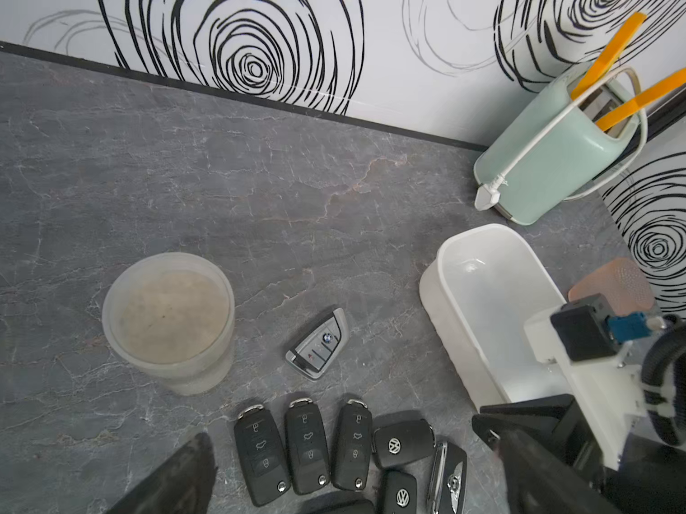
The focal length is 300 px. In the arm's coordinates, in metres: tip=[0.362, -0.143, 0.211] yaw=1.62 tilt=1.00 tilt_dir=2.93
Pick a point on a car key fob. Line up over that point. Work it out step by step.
Car key fob: pixel (256, 433)
Spot straight below the gripper: (273, 443)
Offset right in the picture ≈ -0.016 m
Offset up in the picture ≈ 0.007 m
Picture right, in the arm's axes = (cos(yaw), sin(yaw)) = (cos(1.62), sin(1.62)) = (-0.049, 0.999)
Picture up, in the arm's axes = (-sin(yaw), cos(yaw)) = (-0.999, -0.049)
Move = offset right × picture right + offset up × picture up = -0.016 × (-0.049, 0.999) + 0.007 × (-0.999, -0.049) = (-0.006, -0.016) m
Target = tip + move = (0.362, -0.143) + (-0.006, -0.016) = (0.356, -0.159) m
Distance to move = √((-0.006)² + (-0.016)²) = 0.017 m
Lined up before the move (within 0.02 m)? 0.017 < 0.02, so yes
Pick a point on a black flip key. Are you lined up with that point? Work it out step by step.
Black flip key: pixel (400, 483)
Spot straight below the gripper: (273, 443)
Offset right in the picture ≈ 0.117 m
Offset up in the picture ≈ -0.032 m
Picture right, in the arm's axes = (cos(yaw), sin(yaw)) = (cos(1.62), sin(1.62)) = (-0.049, 0.999)
Picture up, in the arm's axes = (-sin(yaw), cos(yaw)) = (-0.999, -0.049)
Move = offset right × picture right + offset up × picture up = 0.117 × (-0.049, 0.999) + (-0.032) × (-0.999, -0.049) = (0.026, 0.118) m
Target = tip + move = (0.362, -0.143) + (0.026, 0.118) = (0.388, -0.025) m
Distance to move = √(0.026² + 0.118²) = 0.121 m
Lined up (within 0.02 m)? 0.121 ≥ 0.02, so no
